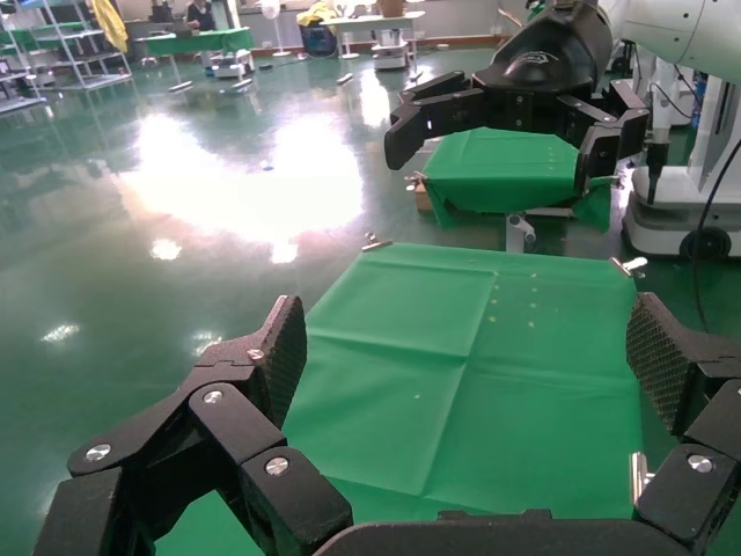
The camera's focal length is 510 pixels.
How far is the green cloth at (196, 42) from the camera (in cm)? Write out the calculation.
True size ≈ 111.6 cm
Edges: (147, 46), (252, 38)
Size in the image = √((252 − 147)² + (46 − 38)²) = 105 px
Depth = focal length × true size / size in the image = 510 × 111.6 / 105 = 542.1 cm
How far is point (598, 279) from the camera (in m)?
0.966
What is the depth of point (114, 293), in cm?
206.8
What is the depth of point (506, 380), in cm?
76.0
